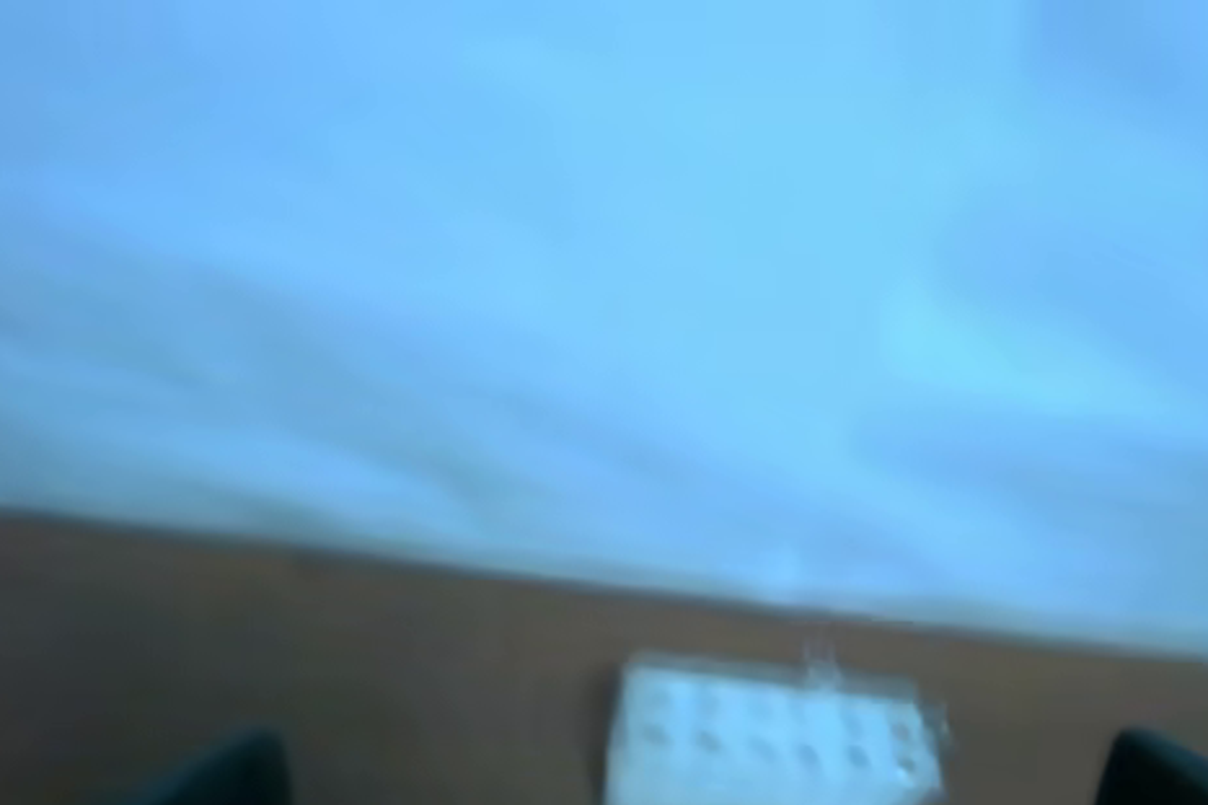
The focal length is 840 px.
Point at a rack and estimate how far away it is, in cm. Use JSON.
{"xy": [769, 751], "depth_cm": 45.7}
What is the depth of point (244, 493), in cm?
57.8
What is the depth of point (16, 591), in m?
0.519
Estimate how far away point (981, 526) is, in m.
0.614
